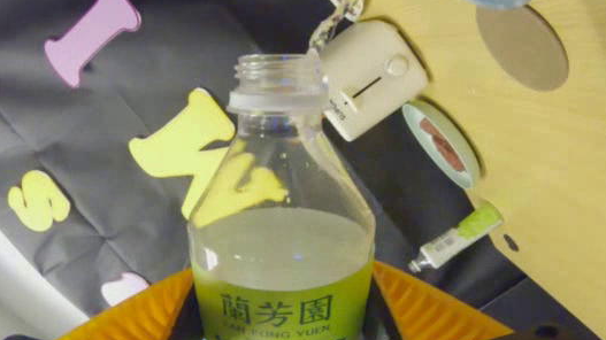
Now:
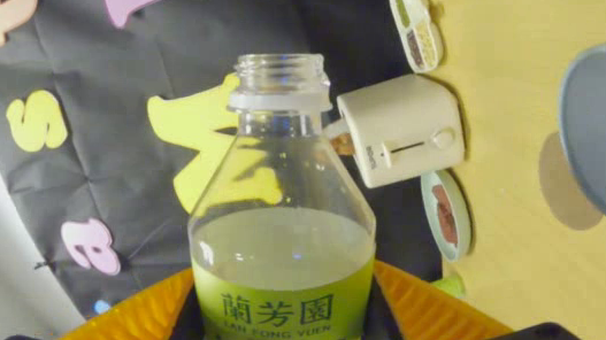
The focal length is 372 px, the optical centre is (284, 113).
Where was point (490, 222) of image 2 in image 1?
[484, 131]
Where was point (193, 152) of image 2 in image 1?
[188, 177]
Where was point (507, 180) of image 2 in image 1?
[480, 83]
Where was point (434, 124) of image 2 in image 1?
[382, 56]
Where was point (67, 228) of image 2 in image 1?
[106, 289]
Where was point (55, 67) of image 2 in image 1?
[34, 145]
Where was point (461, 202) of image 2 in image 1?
[450, 125]
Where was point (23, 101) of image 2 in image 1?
[19, 187]
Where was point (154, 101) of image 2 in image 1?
[134, 144]
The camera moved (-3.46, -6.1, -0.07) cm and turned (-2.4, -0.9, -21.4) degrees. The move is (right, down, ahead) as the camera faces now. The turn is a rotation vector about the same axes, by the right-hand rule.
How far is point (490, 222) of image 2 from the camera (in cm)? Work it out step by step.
Same point in image 1: (484, 131)
Lens distortion: too large to triangulate
Estimated depth ≈ 43.2 cm
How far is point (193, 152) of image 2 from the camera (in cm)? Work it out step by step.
Same point in image 1: (188, 177)
Lens distortion: too large to triangulate
Estimated depth ≈ 87.9 cm
